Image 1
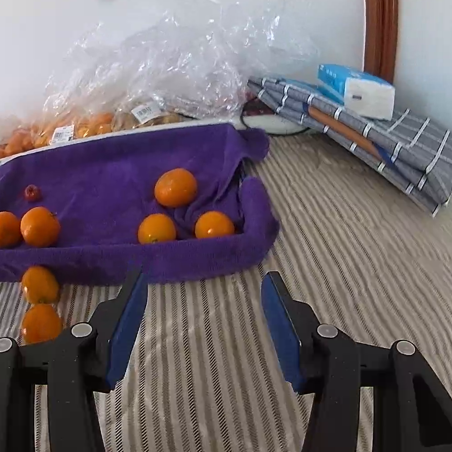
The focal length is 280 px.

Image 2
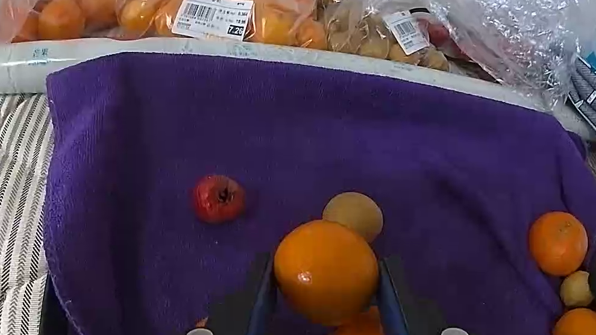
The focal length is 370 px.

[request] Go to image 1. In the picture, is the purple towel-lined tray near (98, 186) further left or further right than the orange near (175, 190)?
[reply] left
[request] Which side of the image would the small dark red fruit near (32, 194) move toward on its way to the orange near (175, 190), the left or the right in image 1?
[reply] right
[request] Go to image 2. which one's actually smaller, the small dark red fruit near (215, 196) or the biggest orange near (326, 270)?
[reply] small dark red fruit
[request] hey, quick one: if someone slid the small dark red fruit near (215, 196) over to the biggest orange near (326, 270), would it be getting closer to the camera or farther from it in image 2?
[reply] closer
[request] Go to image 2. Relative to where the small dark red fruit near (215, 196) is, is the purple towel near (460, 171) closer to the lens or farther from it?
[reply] farther
